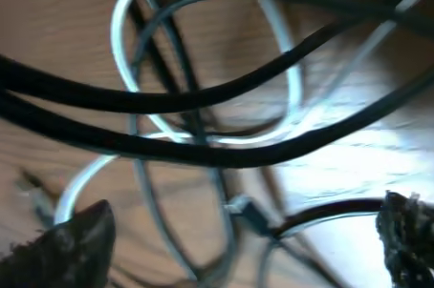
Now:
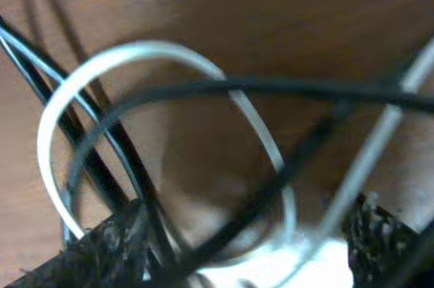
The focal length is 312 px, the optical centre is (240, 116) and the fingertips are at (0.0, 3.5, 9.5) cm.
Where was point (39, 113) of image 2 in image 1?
[113, 2]
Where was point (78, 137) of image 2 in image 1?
[141, 25]
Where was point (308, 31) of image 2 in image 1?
out of view
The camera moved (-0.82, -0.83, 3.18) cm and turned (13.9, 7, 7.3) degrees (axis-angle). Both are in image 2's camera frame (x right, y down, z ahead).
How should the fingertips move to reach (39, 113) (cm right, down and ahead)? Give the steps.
Same point in image 1: (113, 2)
Lens distortion: small
With the camera's turn undone = (113, 2) rotated by (-13.9, -7, -7.3) degrees = (65, 97)
Shift in x = 65 - 39 = 26 px
Pixels from centre = 65 - 240 = -175 px
Depth = (focal length · move right - pixels from centre · move ahead) / shift = (312 · (-0.82) - (-175) · 3.18) / 26 = (-255.84 - (-556.5)) / 26 = 300.66 / 26 = 11.6 cm
Right of the camera = (x - centre x) · depth / focal length = (39 - 240) · 11.6 / 312 = -7.5 cm
Down from the camera = (y - centre y) · depth / focal length = (113 - 116) · 11.6 / 312 = -0.1 cm
From the fingertips = (right, down, depth) - fingertips = (-7.5, -0.1, 11.6) - (0.0, 3.5, 9.5) = (-7.5, -3.6, 2.1) cm
If I closed now, would that point be between the fingertips? no
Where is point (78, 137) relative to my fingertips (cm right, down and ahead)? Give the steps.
Same point in image 1: (141, 25)
Lens distortion: small, but the point shifts too little to triangulate reliably
Estimated depth ≈ 11.2 cm
Right of the camera = (x - centre x) · depth / focal length = (78 - 240) · 11.2 / 312 = -5.8 cm
Down from the camera = (y - centre y) · depth / focal length = (137 - 116) · 11.2 / 312 = 0.8 cm
From the fingertips = (right, down, depth) - fingertips = (-5.8, 0.8, 11.2) - (0.0, 3.5, 9.5) = (-5.8, -2.7, 1.7) cm
If I closed now, would that point be between the fingertips? no
